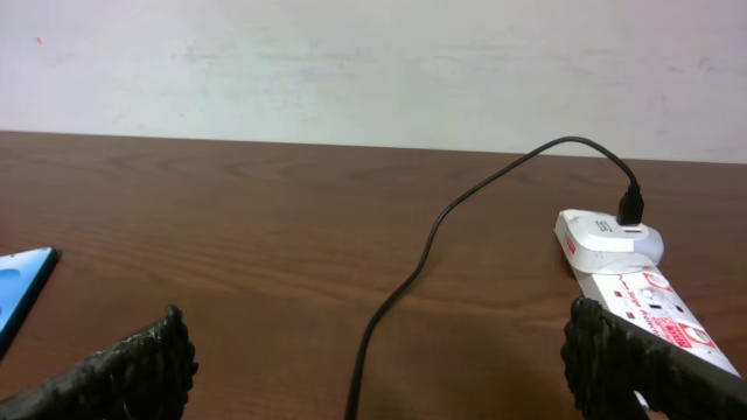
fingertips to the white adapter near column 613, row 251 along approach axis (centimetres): 19.0
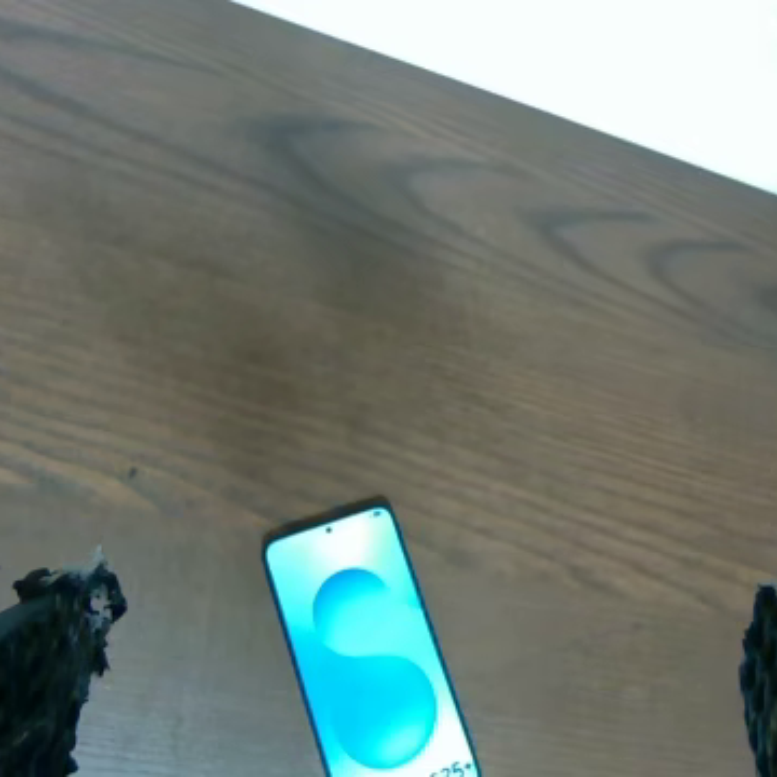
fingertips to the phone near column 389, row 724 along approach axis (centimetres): 17.7
